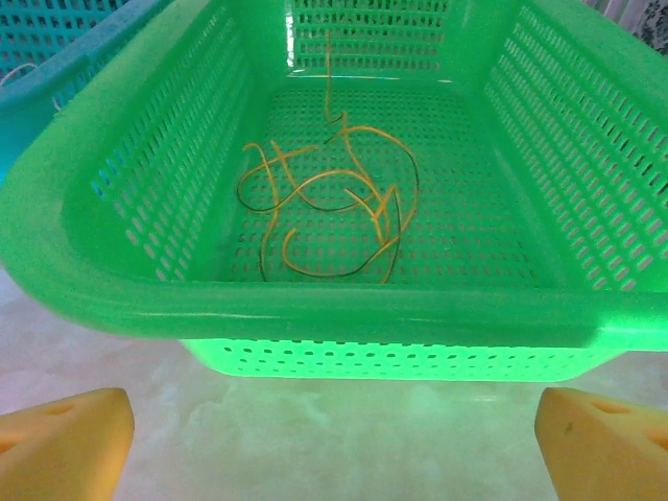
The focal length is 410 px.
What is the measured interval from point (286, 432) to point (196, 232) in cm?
11.3

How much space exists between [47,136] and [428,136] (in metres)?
0.260

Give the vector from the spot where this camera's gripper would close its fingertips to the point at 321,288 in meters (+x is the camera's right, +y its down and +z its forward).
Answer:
(-0.004, -0.027, 0.006)

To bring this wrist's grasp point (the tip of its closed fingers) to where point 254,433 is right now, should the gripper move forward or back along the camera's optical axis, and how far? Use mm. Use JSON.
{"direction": "forward", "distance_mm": 76}

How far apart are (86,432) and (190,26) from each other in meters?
0.235

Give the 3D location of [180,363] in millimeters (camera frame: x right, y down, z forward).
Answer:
(-72, 51, 191)

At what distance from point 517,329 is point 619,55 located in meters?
0.203

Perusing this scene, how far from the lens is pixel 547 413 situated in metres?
0.091

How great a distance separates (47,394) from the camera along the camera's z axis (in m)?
0.179

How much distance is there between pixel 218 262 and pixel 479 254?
0.149 meters

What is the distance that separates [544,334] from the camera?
0.095 m

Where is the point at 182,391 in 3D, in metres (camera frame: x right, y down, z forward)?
(-0.067, 0.061, 0.181)

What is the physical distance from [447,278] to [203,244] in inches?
5.31

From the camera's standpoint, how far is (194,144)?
0.756 ft

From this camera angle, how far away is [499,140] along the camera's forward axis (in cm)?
31.1

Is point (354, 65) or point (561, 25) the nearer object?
point (561, 25)

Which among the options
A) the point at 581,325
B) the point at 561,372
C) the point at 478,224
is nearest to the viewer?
the point at 581,325

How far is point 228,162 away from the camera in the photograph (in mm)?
275

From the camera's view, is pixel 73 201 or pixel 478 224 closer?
pixel 73 201

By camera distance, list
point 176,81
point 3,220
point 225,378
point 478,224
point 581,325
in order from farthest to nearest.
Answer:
point 478,224 → point 176,81 → point 225,378 → point 3,220 → point 581,325

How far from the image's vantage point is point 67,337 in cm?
19.9

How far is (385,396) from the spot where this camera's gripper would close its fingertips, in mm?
95

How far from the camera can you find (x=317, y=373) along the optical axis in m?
0.168

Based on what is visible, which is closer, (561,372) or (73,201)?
(73,201)

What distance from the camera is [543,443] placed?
9.2 centimetres

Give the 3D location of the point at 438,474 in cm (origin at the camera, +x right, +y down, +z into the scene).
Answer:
(4.1, 8.6, 16.0)

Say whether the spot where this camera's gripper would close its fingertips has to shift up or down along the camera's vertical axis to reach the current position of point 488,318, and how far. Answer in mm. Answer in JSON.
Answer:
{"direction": "up", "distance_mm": 21}
